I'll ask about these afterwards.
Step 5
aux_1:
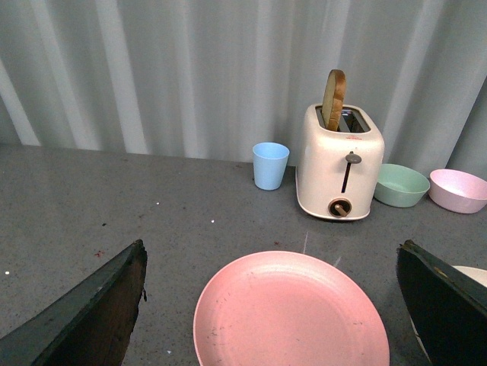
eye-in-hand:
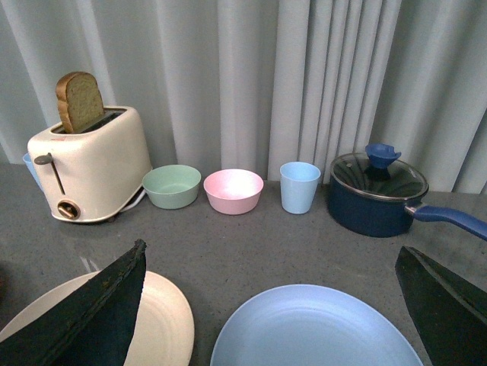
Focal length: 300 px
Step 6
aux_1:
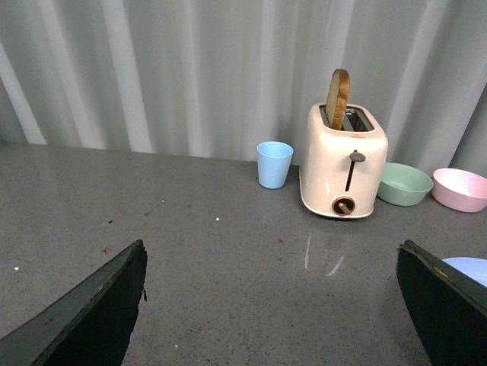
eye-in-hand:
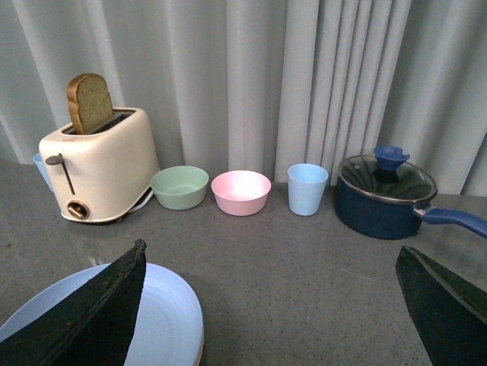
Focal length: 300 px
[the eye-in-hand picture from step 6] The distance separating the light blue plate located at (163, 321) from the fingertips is 320 mm.
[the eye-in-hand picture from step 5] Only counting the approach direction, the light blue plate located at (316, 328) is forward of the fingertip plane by 158 mm.
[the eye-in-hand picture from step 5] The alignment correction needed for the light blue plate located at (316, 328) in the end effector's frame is 81 mm to the right and 267 mm down.
